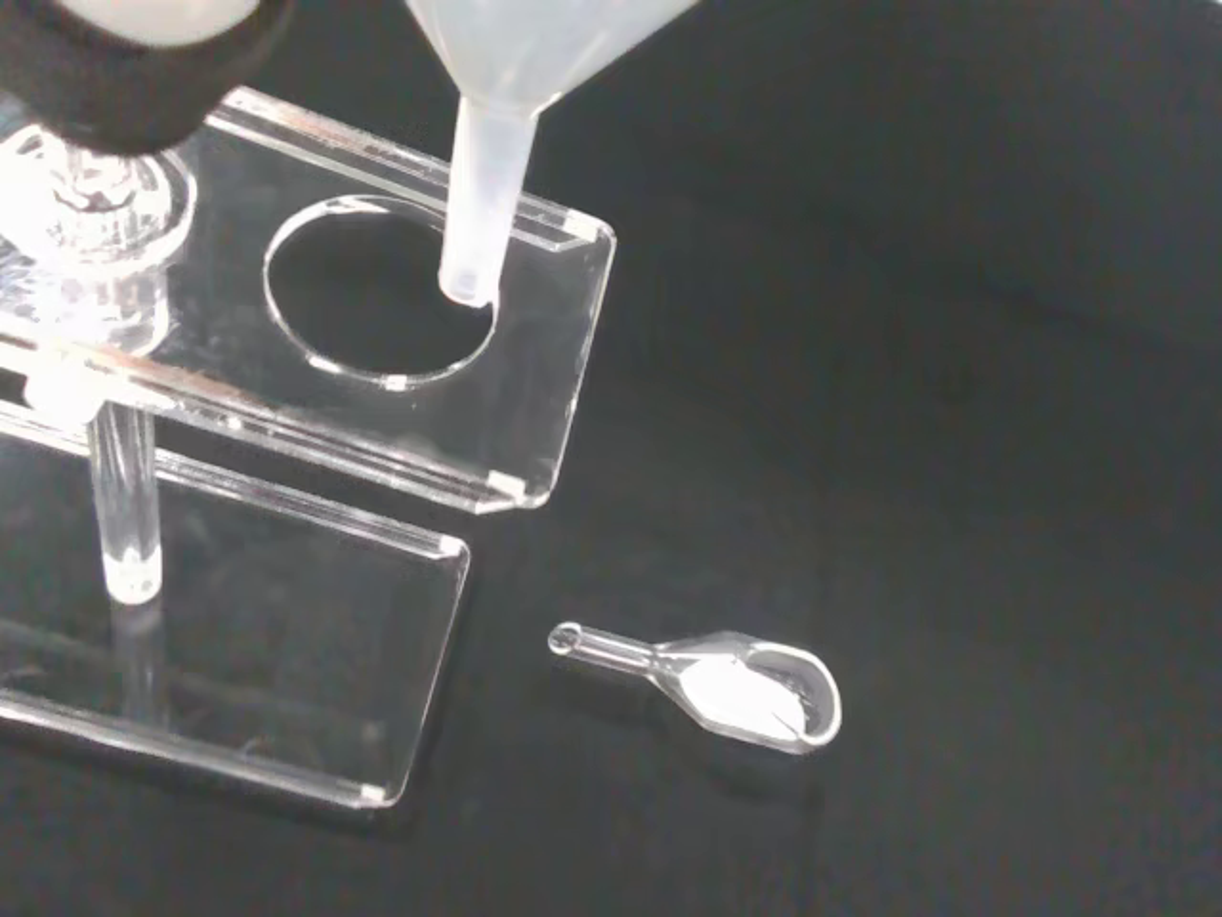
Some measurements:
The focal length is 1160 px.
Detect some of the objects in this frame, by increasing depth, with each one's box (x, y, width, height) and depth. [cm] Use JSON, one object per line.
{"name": "clear glass weighing funnel", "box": [0, 90, 615, 422], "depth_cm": 22.1}
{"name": "clear acrylic funnel stand", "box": [0, 90, 615, 718], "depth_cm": 37.4}
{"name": "clear glass weighing funnel", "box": [548, 623, 294, 132], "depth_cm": 40.9}

